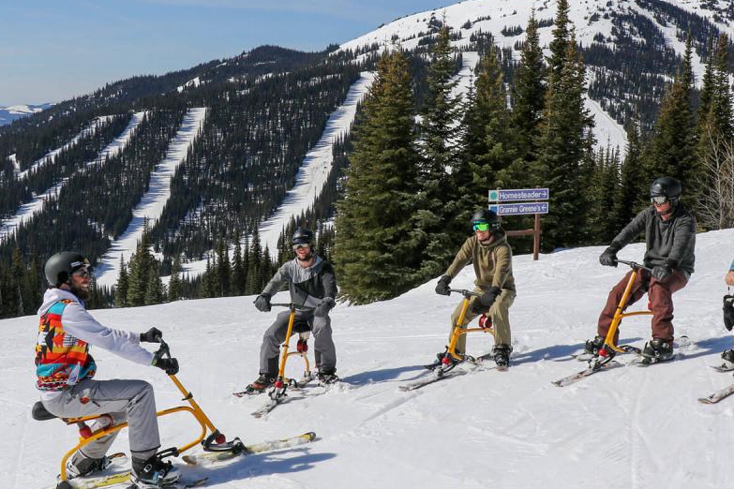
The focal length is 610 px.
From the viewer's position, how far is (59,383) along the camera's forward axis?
18.0 feet

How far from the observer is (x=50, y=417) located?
18.5 feet

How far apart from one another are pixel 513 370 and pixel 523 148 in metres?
27.4

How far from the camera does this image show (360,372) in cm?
908

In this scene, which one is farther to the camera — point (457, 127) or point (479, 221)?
point (457, 127)

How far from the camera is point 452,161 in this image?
28.4 meters

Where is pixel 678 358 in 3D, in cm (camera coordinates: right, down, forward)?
(418, 153, 780)

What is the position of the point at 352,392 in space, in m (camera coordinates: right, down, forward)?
(-0.16, 1.92, 8.05)

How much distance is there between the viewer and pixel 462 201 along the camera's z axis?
27979 mm

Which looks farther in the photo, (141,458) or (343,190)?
(343,190)

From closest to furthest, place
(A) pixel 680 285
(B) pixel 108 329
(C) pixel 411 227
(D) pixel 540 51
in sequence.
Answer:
(B) pixel 108 329, (A) pixel 680 285, (C) pixel 411 227, (D) pixel 540 51

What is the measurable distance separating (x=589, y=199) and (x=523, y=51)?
11.1m

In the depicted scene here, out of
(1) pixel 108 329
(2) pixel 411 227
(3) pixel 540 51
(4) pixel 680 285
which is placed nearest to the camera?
(1) pixel 108 329

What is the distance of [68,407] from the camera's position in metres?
5.51

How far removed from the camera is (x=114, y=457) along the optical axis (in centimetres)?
627

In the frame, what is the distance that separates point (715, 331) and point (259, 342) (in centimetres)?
832

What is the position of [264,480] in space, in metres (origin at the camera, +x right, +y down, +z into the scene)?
(-0.89, 2.09, 5.57)

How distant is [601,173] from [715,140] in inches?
356

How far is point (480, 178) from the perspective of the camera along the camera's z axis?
91.7 feet

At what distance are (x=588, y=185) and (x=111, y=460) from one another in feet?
119

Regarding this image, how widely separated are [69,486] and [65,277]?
6.19 ft

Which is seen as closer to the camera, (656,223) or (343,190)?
(656,223)

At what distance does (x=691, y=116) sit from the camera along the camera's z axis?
42.8 meters
